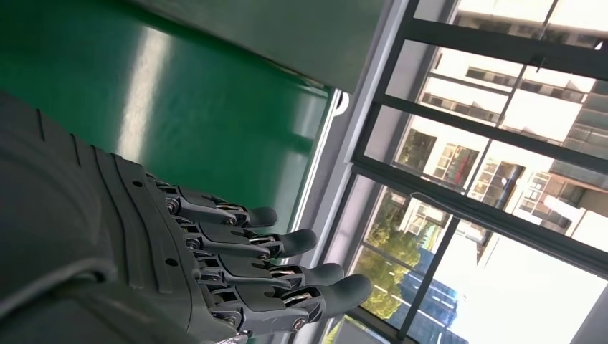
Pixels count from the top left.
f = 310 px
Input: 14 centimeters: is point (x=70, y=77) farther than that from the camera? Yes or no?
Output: yes
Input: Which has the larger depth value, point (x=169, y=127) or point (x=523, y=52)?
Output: point (x=523, y=52)
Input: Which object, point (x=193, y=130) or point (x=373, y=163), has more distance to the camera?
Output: point (x=373, y=163)
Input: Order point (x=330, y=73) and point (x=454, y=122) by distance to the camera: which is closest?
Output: point (x=330, y=73)
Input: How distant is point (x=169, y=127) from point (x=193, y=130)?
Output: 4.0 centimeters
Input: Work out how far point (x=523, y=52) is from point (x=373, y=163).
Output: 131.5 centimeters
